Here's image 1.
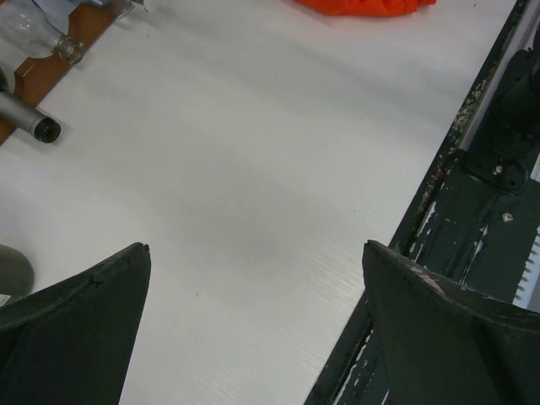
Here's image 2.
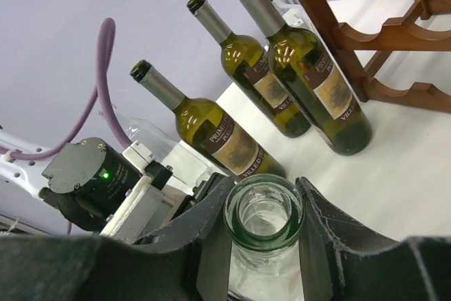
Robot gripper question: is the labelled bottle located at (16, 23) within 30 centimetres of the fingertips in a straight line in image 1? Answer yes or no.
No
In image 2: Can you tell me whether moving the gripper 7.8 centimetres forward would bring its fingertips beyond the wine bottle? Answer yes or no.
No
